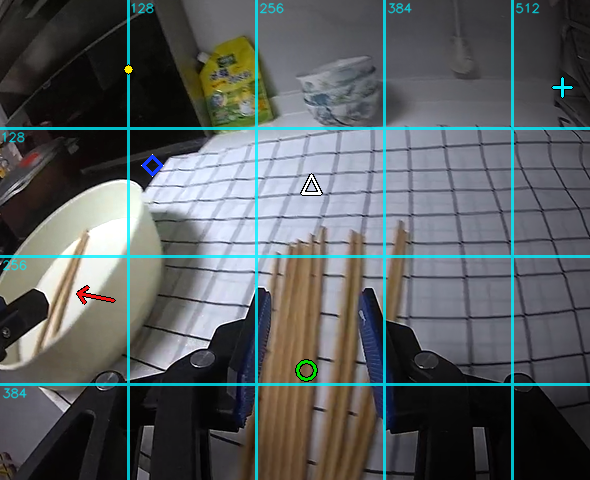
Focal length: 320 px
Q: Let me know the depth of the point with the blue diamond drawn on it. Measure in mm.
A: 606
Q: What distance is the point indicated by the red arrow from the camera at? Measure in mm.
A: 321
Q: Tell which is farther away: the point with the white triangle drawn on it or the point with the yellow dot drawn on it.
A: point with the yellow dot drawn on it
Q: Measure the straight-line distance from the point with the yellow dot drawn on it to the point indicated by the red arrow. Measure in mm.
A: 447
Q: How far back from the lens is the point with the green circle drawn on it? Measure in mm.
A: 216
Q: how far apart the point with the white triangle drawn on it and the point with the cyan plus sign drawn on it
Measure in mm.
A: 479
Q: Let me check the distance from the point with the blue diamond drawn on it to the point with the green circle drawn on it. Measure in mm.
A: 553
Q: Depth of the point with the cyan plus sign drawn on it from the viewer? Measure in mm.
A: 356
